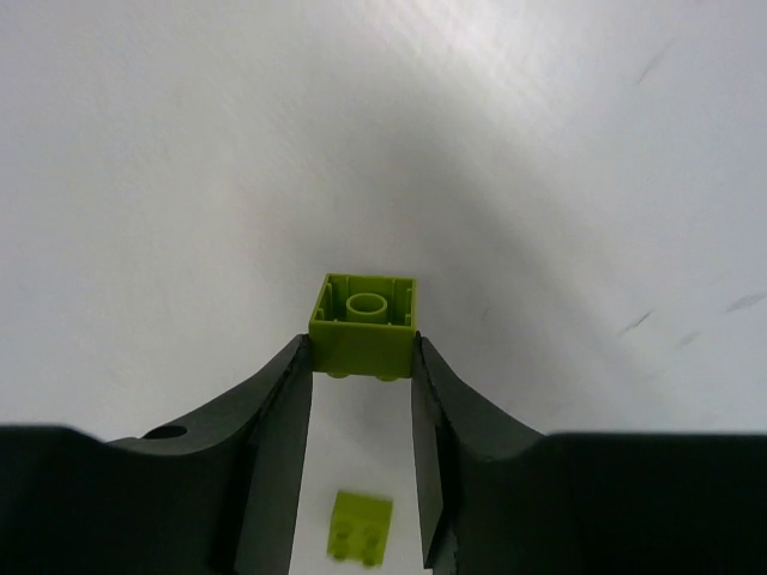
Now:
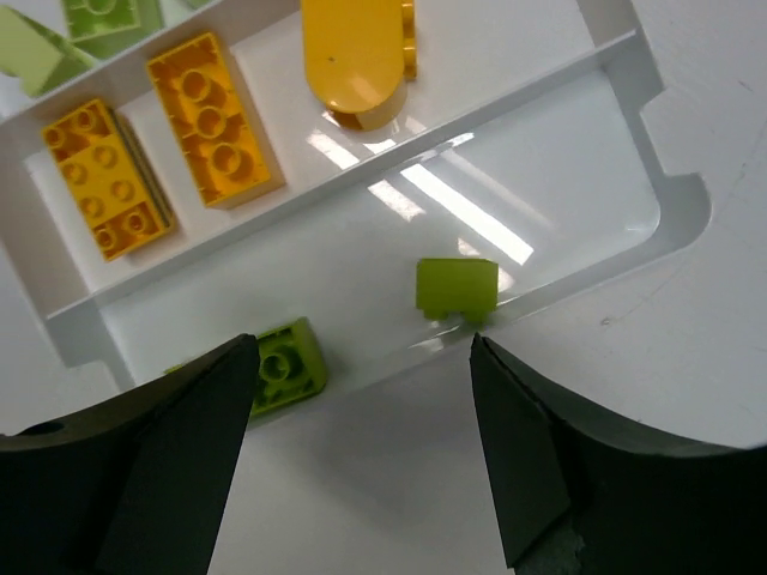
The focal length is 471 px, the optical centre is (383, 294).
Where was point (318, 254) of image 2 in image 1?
out of view
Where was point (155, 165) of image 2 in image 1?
out of view
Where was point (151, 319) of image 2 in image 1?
out of view
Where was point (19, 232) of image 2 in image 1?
out of view
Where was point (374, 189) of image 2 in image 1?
out of view
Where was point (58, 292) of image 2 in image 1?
out of view
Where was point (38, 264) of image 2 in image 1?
out of view
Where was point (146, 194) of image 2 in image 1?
out of view
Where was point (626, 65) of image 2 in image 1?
out of view
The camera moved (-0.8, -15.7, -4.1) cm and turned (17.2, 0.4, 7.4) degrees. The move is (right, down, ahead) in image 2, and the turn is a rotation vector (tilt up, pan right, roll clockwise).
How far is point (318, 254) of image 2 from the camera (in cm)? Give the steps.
Match in image 1: out of view, so can't triangulate
Depth by eye ≈ 21.8 cm
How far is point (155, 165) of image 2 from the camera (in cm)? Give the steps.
Match in image 1: out of view, so can't triangulate
Depth by eye ≈ 21.8 cm
